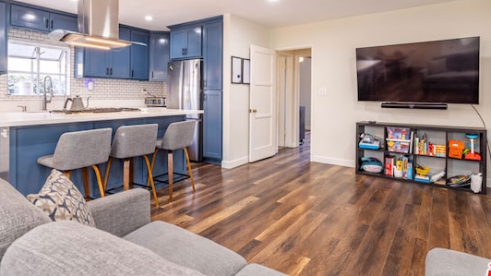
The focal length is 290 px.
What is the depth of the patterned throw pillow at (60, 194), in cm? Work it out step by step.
Endpoints: (46, 178), (95, 226)
Real size ≈ 26.2 cm
Apparent size = √((95 - 46)² + (226 - 178)²) = 69 px
Depth = focal length · real size / apparent size = 290 · 26.2 / 69 = 110.1 cm
